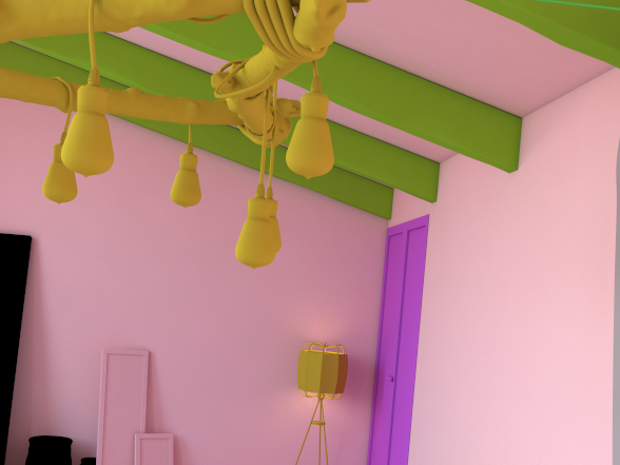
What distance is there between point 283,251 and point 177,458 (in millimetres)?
2101

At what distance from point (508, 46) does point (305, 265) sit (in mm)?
4693

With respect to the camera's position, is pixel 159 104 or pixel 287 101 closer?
pixel 159 104

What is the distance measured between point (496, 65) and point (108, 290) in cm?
497

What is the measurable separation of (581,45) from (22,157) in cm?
630

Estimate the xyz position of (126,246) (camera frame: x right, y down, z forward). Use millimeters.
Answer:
(-1639, 128, 8427)

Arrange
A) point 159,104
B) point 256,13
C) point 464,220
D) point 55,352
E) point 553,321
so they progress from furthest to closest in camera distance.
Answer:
point 55,352 > point 464,220 > point 553,321 > point 159,104 > point 256,13

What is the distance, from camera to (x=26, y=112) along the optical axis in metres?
8.41

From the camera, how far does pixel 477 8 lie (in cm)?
384

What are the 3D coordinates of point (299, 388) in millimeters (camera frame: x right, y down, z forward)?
(-89, 1385, 8228)

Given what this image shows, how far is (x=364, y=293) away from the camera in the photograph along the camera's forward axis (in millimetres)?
8623

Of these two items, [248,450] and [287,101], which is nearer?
[287,101]

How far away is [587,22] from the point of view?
3000 millimetres

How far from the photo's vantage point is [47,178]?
2.83m

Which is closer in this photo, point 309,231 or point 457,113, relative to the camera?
point 457,113

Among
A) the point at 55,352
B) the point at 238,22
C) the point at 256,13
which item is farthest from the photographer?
the point at 55,352

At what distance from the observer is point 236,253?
2.35m

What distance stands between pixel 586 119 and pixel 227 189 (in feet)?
15.9

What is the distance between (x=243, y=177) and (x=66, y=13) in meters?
6.63

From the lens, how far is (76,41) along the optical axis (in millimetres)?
6634

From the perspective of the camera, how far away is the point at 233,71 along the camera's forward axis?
2.30 m

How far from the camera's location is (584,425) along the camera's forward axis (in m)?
3.77

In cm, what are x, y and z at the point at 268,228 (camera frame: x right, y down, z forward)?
(-10, -1, 236)
